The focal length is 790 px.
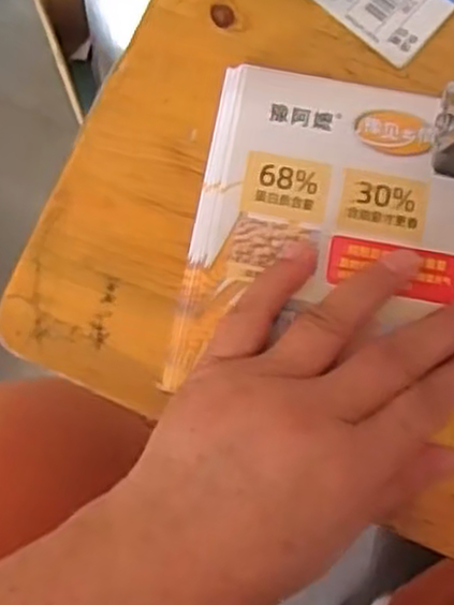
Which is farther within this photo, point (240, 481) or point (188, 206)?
point (188, 206)

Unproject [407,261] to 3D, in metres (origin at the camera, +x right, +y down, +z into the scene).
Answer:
(0.071, -0.017, 0.316)

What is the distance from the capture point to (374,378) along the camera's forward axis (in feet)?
0.942

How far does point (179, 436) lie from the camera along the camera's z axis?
0.942 ft

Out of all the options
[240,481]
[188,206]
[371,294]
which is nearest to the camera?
[240,481]

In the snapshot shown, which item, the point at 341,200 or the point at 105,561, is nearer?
the point at 105,561

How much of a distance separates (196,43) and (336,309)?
13.5 centimetres

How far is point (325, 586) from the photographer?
2.735ft

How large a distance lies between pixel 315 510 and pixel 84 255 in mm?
139

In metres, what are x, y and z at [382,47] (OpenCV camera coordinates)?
(0.069, -0.113, 0.345)

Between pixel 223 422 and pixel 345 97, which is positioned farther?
pixel 345 97

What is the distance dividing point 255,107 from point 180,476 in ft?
0.497

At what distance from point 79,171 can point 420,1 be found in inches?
6.64

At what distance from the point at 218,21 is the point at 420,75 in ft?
0.302

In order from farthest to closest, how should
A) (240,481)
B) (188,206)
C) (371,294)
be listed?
(188,206), (371,294), (240,481)

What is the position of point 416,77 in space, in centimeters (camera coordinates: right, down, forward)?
(8.3, -9.9, 34.5)

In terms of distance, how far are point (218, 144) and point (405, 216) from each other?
83mm

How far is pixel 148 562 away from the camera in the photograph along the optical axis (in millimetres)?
274

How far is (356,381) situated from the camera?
0.285m

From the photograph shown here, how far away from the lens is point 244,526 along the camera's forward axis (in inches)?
10.70

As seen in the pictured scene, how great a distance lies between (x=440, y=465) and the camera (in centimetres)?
30.8

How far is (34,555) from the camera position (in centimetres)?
28.0

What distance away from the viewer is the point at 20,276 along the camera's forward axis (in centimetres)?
33.2
